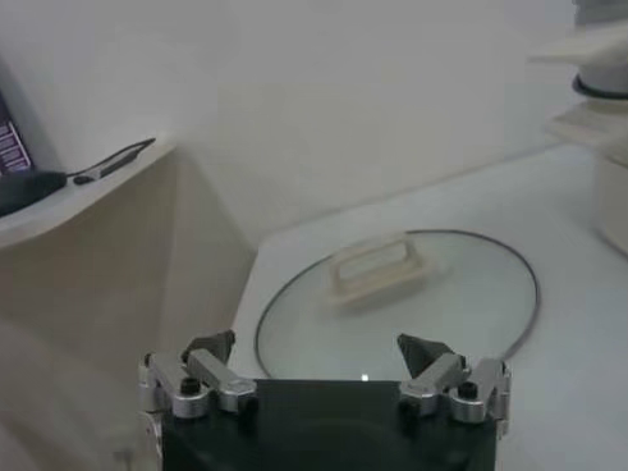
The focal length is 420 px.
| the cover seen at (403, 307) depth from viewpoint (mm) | 414 |
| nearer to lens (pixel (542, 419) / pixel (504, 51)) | pixel (542, 419) |
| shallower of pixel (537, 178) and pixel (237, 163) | pixel (537, 178) |
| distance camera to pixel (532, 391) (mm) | 289 |
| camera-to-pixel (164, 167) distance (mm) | 686 |
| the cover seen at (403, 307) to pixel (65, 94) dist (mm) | 603 |
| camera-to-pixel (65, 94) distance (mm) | 643 |
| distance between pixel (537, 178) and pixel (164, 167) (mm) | 559 |
